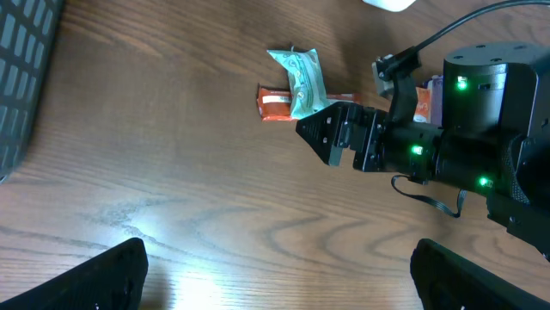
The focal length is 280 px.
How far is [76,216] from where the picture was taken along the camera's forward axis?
0.342 metres

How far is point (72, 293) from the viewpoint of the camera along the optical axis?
6.6 centimetres

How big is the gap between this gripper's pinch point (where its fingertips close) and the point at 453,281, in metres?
0.053

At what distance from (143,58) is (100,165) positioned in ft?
0.486

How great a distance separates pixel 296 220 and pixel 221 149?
15.9 cm

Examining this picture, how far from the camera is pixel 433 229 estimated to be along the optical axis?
1.726ft

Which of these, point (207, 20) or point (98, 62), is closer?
point (98, 62)

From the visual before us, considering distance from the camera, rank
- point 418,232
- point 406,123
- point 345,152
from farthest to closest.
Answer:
1. point 418,232
2. point 345,152
3. point 406,123

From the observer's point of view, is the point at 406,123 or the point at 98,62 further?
the point at 98,62

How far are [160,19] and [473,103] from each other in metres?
0.373

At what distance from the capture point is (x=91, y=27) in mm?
345

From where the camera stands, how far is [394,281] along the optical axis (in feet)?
1.637

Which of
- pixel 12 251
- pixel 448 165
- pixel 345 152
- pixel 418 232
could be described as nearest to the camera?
pixel 448 165

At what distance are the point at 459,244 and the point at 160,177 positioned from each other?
565 millimetres

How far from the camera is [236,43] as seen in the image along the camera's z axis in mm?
403

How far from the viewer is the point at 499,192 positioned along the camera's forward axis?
0.210 m

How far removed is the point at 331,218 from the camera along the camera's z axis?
0.456m

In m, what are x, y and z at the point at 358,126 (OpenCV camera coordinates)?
(0.085, -0.031, 0.289)

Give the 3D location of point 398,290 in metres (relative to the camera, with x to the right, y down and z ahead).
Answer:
(0.220, 0.244, 0.501)

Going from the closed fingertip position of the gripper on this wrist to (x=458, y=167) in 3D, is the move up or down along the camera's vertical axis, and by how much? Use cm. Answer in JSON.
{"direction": "up", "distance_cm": 2.3}

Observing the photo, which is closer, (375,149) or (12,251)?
(375,149)

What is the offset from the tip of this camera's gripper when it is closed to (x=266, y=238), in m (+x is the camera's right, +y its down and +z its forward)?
(-0.014, 0.091, 0.326)

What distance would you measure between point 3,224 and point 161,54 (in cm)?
27.3

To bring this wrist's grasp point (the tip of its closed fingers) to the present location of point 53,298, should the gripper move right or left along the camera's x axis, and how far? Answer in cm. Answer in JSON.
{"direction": "left", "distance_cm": 4.8}

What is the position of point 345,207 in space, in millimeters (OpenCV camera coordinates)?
(113, 85, 464)

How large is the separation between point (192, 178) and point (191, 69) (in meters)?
0.150

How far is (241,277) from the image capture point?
41.0 cm
